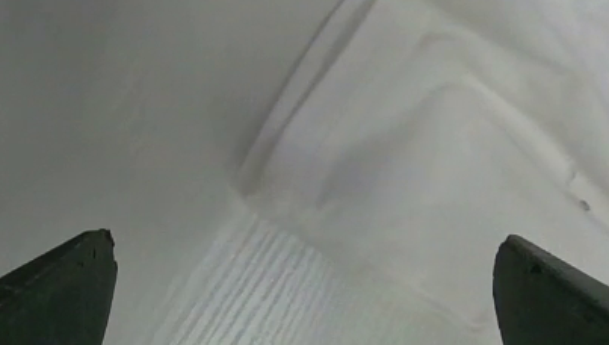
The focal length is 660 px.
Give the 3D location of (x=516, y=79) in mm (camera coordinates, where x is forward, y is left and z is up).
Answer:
(244, -79, 35)

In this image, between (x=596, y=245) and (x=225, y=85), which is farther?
(x=596, y=245)

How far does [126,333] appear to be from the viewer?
19.8 cm

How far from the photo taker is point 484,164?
243mm

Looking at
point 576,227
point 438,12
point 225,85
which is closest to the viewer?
point 225,85

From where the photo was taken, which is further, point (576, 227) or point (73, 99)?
point (576, 227)

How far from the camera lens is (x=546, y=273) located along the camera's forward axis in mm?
118

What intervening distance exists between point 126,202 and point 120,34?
4.9 centimetres

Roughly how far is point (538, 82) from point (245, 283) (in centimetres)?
13.4

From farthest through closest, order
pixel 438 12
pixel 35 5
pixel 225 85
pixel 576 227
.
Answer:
pixel 576 227
pixel 438 12
pixel 225 85
pixel 35 5

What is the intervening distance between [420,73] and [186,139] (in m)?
0.086

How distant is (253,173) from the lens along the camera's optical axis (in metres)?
0.208

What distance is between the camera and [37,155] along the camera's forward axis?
0.182 metres

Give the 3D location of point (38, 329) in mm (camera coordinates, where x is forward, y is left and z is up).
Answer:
(109, 45, -26)

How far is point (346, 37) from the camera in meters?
0.215

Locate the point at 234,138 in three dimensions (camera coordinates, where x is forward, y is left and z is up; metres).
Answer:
(0.204, 0.022, 0.011)

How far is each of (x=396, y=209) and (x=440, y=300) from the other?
0.040 metres

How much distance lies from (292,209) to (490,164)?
0.080 m

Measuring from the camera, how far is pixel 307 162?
215mm

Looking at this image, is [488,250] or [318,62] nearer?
[318,62]

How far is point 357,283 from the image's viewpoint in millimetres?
227

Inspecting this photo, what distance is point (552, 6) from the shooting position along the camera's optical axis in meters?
0.247

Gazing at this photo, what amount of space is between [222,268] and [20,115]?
76 mm
